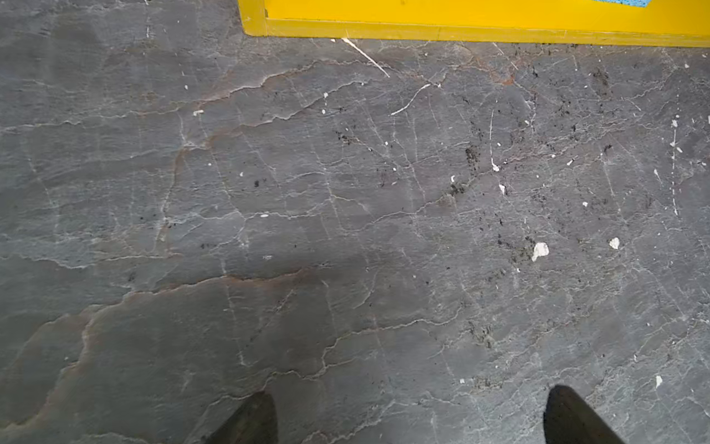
[INFO] the spot at pixel (355, 372) z-depth: 16.9 centimetres.
[INFO] camera range to the spot at pixel (146, 346): 16.5 centimetres.
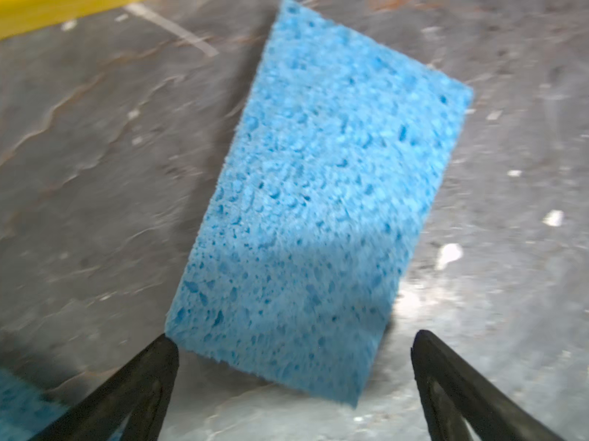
[INFO] the spot at pixel (401, 190) z-depth: 8.8 centimetres.
[INFO] camera range to the spot at pixel (358, 177): 8.7 centimetres.
